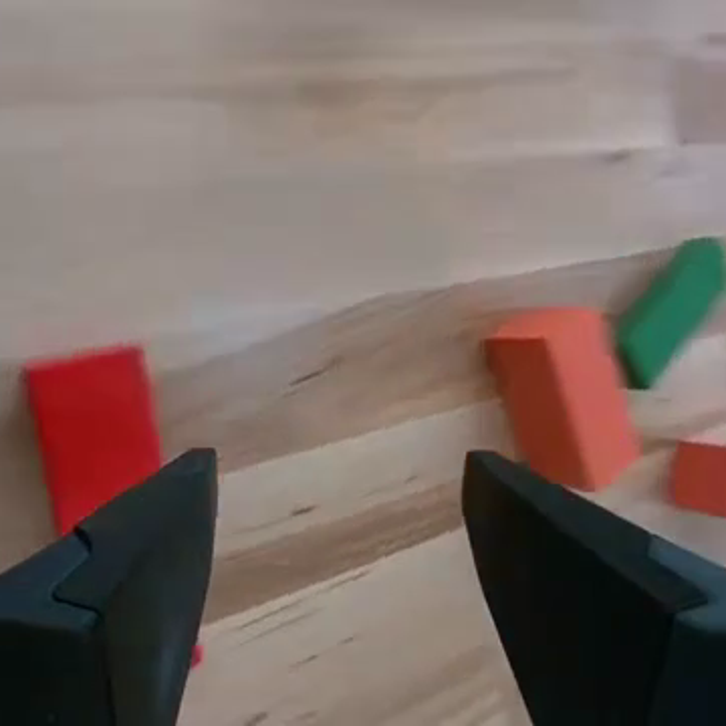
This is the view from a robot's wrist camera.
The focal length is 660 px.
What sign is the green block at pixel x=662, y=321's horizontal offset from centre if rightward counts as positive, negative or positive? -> Positive
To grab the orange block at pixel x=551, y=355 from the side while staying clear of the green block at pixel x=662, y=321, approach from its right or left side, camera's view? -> Left
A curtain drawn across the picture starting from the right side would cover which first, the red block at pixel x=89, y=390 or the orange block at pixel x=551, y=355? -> The orange block
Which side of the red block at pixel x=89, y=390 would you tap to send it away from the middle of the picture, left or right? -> Right
